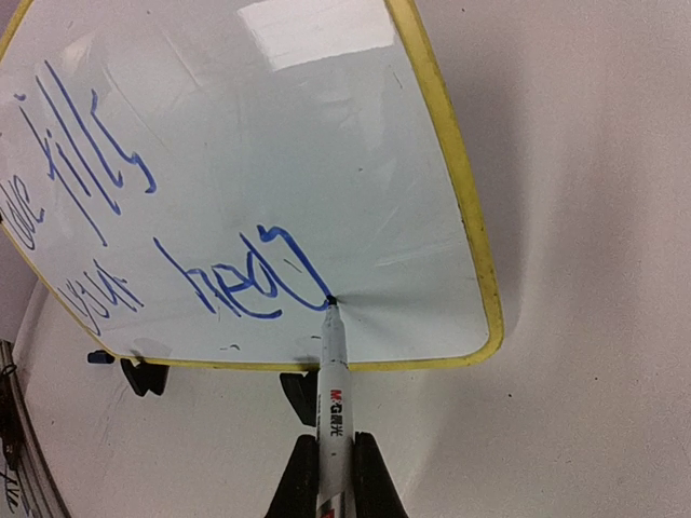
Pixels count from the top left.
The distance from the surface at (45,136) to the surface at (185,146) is 8.7 cm.
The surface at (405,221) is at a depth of 11.1 cm.
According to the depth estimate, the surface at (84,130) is 12.2 cm from the camera.
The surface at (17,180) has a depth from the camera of 15.8 cm.
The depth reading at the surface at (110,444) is 26.5 cm.
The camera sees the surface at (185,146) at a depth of 11.5 cm.
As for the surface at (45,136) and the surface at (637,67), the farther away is the surface at (637,67).
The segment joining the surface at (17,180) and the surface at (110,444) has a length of 23.9 cm.
